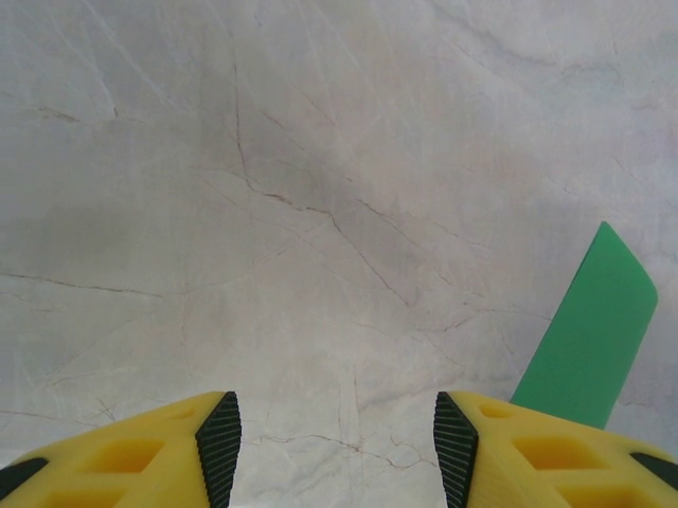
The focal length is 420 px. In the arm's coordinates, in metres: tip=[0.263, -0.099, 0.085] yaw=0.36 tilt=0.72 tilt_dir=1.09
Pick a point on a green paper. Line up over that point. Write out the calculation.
Green paper: at (573, 380)
Going straight down, the gripper lands at: (230, 353)
Gap right in the picture ≈ 0.227 m
Gap up in the picture ≈ -0.048 m
Picture right, in the arm's axes = (cos(yaw), sin(yaw)) = (cos(0.36), sin(0.36)) = (0.936, 0.352)
Picture up, in the arm's axes = (-sin(yaw), cos(yaw)) = (-0.352, 0.936)
Move = gap right × picture right + gap up × picture up = 0.227 × (0.936, 0.352) + (-0.048) × (-0.352, 0.936) = (0.229, 0.035) m
New position = tip + move = (0.263, -0.099) + (0.229, 0.035) = (0.492, -0.064) m
Distance to move = √(0.229² + 0.035²) = 0.232 m
Lined up already (within 0.02 m)? 0.232 ≥ 0.02, so no
